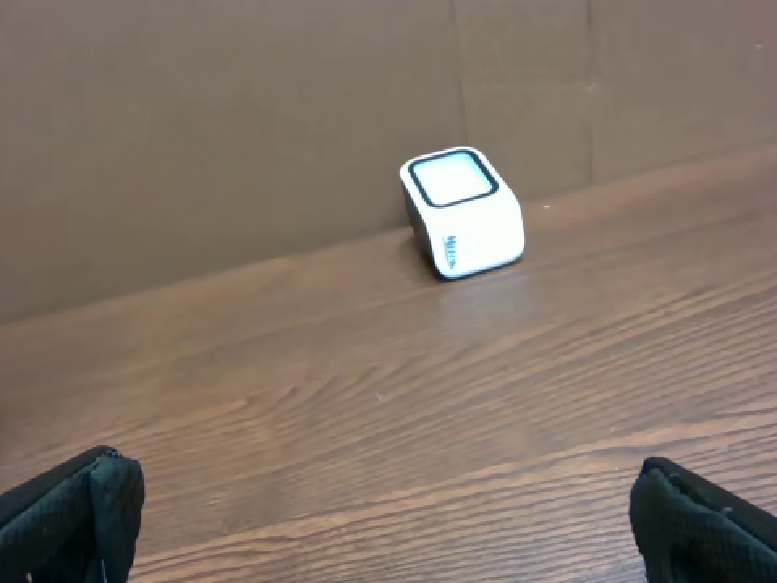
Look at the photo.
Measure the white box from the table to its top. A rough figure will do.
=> 85 millimetres
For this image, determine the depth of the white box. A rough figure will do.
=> 477 millimetres
